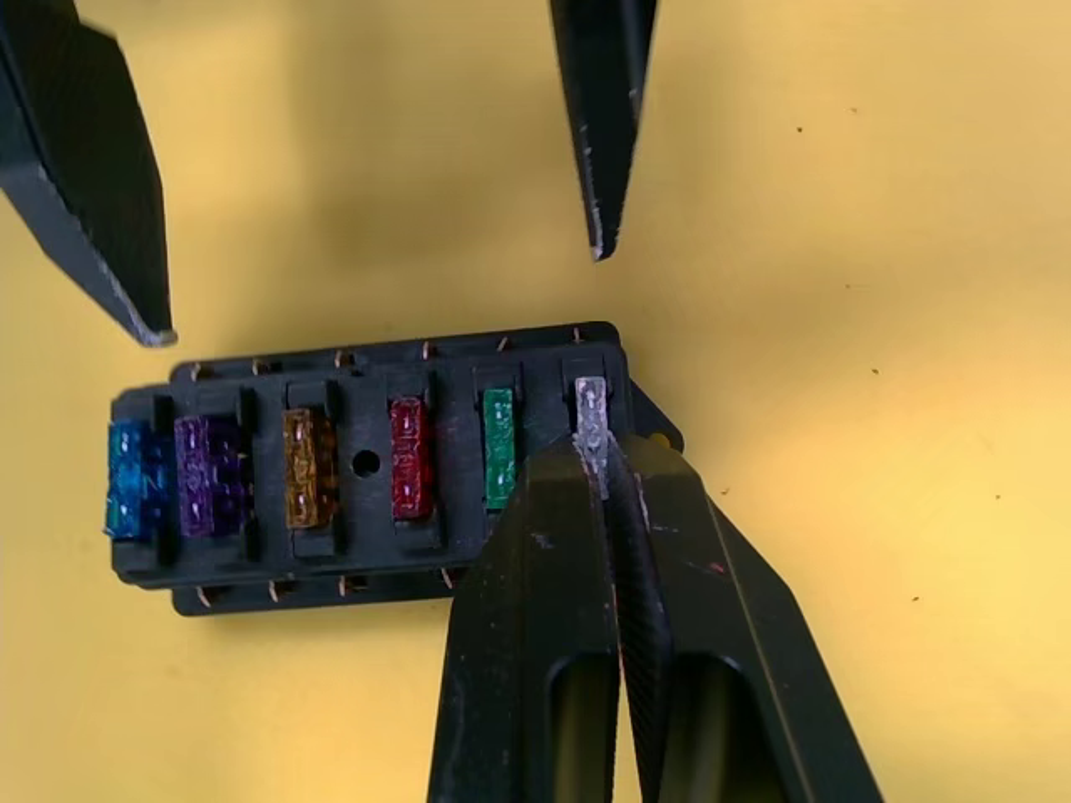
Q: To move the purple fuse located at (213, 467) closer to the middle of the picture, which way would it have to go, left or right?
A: right
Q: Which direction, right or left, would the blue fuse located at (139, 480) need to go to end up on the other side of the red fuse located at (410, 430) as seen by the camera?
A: right
